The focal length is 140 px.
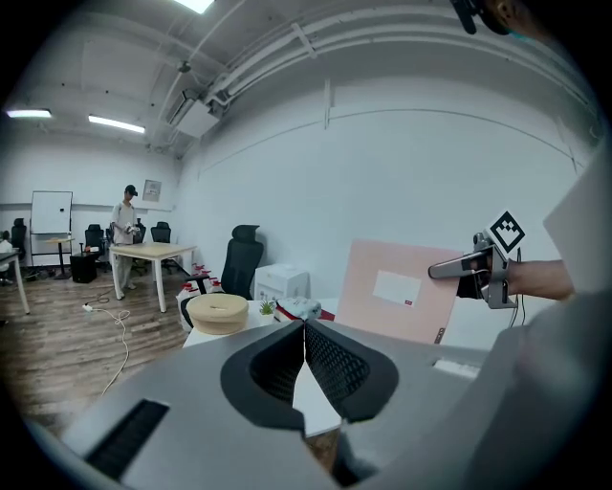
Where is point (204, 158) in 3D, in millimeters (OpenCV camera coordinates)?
(-1999, -1715, 2248)

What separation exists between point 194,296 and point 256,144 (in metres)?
1.79

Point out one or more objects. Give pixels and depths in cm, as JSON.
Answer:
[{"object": "white label", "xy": [396, 287], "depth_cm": 25.5}]

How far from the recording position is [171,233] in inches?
132.47

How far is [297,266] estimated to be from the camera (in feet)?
3.95

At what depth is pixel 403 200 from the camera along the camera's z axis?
80.3cm

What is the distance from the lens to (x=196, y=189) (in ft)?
7.73

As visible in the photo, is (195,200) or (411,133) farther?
(195,200)

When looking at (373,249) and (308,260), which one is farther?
(308,260)

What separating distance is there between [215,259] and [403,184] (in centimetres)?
234.1

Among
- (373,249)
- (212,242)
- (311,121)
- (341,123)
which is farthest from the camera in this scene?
(212,242)

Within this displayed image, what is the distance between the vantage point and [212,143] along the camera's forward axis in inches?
83.28

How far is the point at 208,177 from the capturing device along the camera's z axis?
6.819ft

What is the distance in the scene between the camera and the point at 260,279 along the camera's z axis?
1.01m

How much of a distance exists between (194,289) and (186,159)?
3.79m

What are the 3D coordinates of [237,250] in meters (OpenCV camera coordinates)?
(-0.656, 0.048, 1.316)

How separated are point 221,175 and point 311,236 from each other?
178.1 cm

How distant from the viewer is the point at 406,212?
795mm
